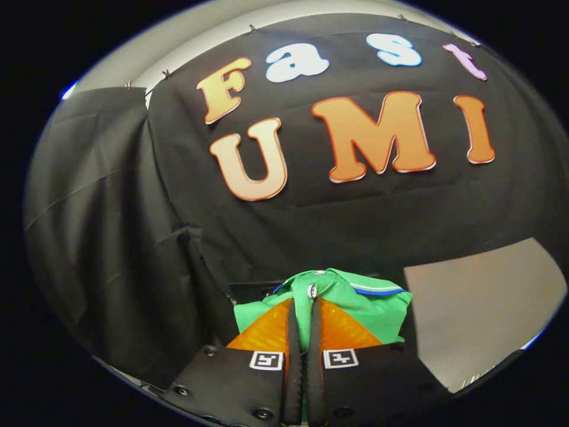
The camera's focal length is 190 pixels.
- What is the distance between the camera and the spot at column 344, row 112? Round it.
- Along the camera's viewing axis, the spot at column 344, row 112 is 52 centimeters out.
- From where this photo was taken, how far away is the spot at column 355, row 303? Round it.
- The depth of the spot at column 355, row 303 is 14 centimeters.
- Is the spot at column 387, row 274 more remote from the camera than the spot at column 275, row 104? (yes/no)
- yes
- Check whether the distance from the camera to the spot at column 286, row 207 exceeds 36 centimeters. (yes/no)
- yes
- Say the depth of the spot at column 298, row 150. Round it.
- The z-distance from the camera to the spot at column 298, row 150 is 62 centimeters.
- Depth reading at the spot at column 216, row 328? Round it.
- The depth of the spot at column 216, row 328 is 83 centimeters.
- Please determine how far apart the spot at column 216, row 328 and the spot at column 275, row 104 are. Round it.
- The spot at column 275, row 104 lies at a distance from the spot at column 216, row 328 of about 126 centimeters.
